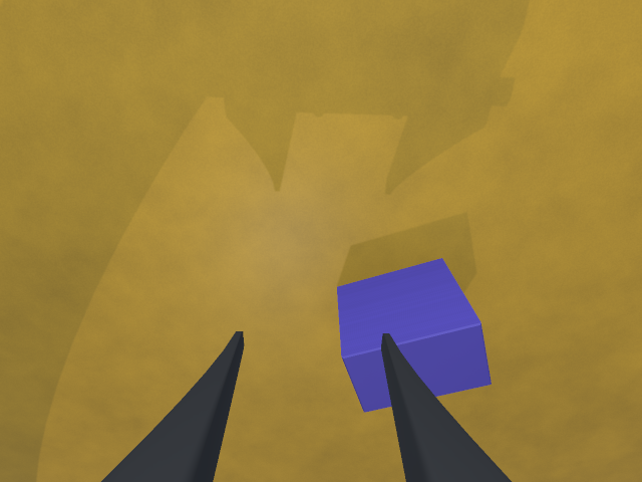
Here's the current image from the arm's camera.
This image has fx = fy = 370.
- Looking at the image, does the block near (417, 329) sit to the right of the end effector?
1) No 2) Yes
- 2
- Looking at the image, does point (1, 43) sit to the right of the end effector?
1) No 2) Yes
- 1
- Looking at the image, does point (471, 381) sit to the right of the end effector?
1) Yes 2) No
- 1
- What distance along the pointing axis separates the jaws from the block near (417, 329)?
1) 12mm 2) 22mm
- 2
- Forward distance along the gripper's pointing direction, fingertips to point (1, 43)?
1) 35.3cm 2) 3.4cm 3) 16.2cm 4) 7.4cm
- 4
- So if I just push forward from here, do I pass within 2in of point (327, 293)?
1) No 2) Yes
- 2
